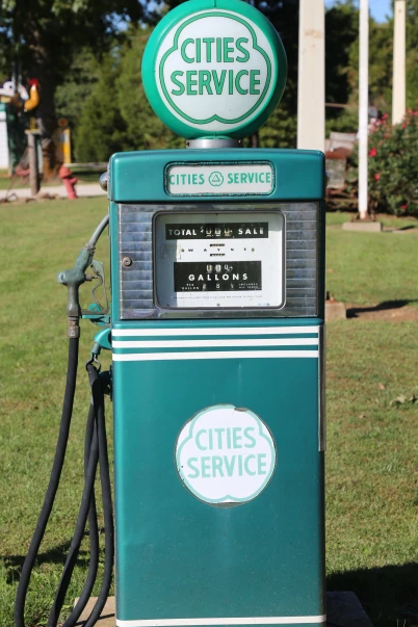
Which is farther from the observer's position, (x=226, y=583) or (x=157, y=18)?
(x=157, y=18)

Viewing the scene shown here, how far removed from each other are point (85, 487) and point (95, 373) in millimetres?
374

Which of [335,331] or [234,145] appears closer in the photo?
[234,145]

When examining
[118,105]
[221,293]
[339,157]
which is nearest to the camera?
[221,293]

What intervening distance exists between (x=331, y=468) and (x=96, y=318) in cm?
242

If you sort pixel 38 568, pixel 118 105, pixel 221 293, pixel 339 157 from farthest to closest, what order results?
pixel 118 105
pixel 339 157
pixel 38 568
pixel 221 293

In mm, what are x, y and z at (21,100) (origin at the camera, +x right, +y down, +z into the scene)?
(-4729, -5367, 25223)

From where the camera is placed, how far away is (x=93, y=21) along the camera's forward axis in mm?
26030

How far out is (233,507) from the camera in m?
3.05

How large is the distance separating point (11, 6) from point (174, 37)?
21.6 m

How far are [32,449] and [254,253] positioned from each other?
310cm

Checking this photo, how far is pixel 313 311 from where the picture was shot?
9.95ft

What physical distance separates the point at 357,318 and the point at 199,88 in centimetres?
659

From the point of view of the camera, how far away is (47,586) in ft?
12.9

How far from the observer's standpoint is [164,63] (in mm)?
3102

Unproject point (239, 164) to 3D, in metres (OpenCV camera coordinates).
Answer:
(0.09, -0.44, 2.95)

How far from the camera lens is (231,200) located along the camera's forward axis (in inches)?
117

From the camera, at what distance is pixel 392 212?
18.7 m

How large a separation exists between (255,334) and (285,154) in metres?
0.54

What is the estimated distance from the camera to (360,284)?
37.1ft

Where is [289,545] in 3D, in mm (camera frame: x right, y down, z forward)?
(251, 720, 3080)

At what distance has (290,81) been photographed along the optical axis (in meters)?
37.9
